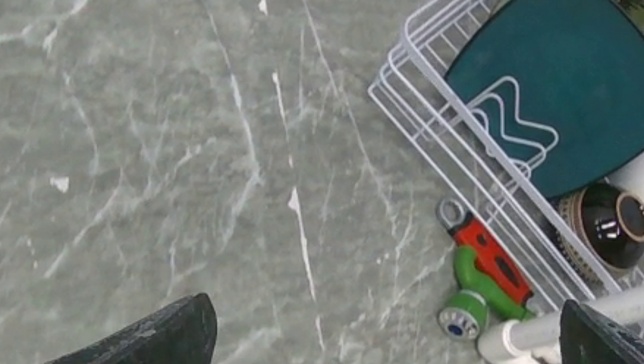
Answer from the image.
camera to point (100,304) distance pls
No need to be exact. Answer: About 459 mm
ok so point (91,135) and point (615,360), which one is further away from the camera in this shot Answer: Point (91,135)
nearer the camera? point (295,328) or point (483,90) Answer: Point (295,328)
Point (483,90) to point (100,304), how far? No need to be exact. Answer: About 392 mm
Point (19,313) closer than 300 mm to the lens? Answer: No
Find the distance between point (295,328) and point (148,188). No need to be exact. Answer: About 156 mm
For this image, determine the depth of point (148,188). No need to be exact. Answer: About 506 mm
